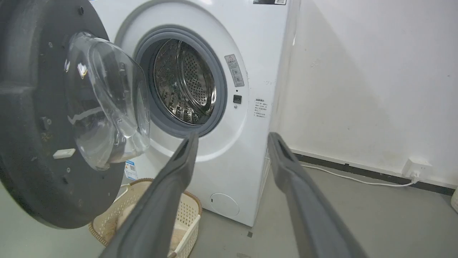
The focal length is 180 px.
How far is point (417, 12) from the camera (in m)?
0.610
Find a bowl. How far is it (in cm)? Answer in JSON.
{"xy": [107, 100], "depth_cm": 31.9}
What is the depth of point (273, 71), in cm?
39.1
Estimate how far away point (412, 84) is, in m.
0.705
